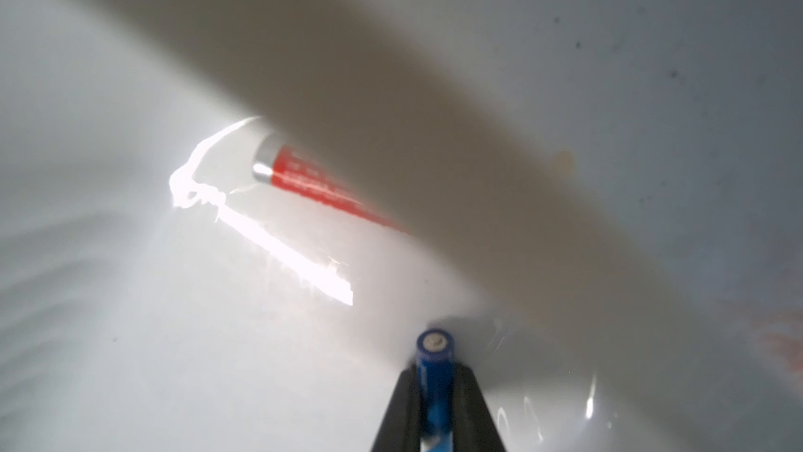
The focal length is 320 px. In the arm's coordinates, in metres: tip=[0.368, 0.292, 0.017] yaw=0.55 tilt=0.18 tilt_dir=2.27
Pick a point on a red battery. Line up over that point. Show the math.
Red battery: at (315, 187)
Where the gripper would land: (428, 378)
Error right in the image ≈ -0.028 m
Error up in the image ≈ 0.056 m
Image right, in the arm's axes = (cos(yaw), sin(yaw)) = (cos(0.55), sin(0.55)) = (0.853, 0.523)
Image up, in the arm's axes = (-sin(yaw), cos(yaw)) = (-0.523, 0.853)
Move = error right · image right + error up · image up = -0.028 · (0.853, 0.523) + 0.056 · (-0.523, 0.853) = (-0.053, 0.033) m
Target = tip + move = (0.368, 0.292) + (-0.053, 0.033) = (0.315, 0.325) m
Distance to move = √((-0.053)² + 0.033²) = 0.062 m
Lined up to begin with (within 0.02 m)? 0.062 ≥ 0.02, so no
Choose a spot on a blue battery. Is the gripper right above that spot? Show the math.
Blue battery: at (434, 355)
Where the gripper would land: (428, 378)
Error right in the image ≈ 0.002 m
Error up in the image ≈ 0.014 m
Image right, in the arm's axes = (cos(yaw), sin(yaw)) = (cos(0.55), sin(0.55)) = (0.853, 0.523)
Image up, in the arm's axes = (-sin(yaw), cos(yaw)) = (-0.523, 0.853)
Move = error right · image right + error up · image up = 0.002 · (0.853, 0.523) + 0.014 · (-0.523, 0.853) = (-0.006, 0.013) m
Target = tip + move = (0.368, 0.292) + (-0.006, 0.013) = (0.362, 0.305) m
Distance to move = √((-0.006)² + 0.013²) = 0.014 m
Lined up (within 0.02 m)? 0.014 < 0.02, so yes
